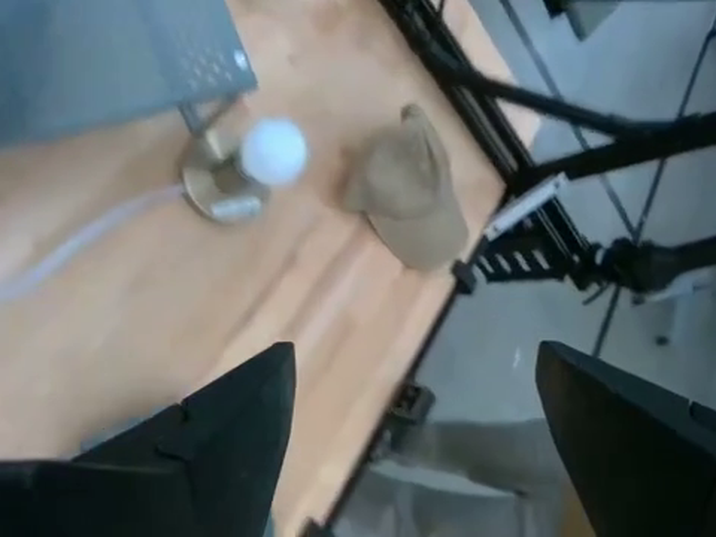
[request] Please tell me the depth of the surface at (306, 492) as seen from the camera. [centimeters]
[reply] It's about 55.7 centimeters away.
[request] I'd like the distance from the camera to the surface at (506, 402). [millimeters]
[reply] Somewhere near 2251 millimeters.
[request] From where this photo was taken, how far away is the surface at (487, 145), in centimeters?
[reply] That's 81.2 centimeters.
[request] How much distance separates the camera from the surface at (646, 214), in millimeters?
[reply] The depth is 3340 millimeters.
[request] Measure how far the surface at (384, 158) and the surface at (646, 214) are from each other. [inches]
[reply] About 134.6 inches.
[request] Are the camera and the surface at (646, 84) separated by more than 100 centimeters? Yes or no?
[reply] Yes
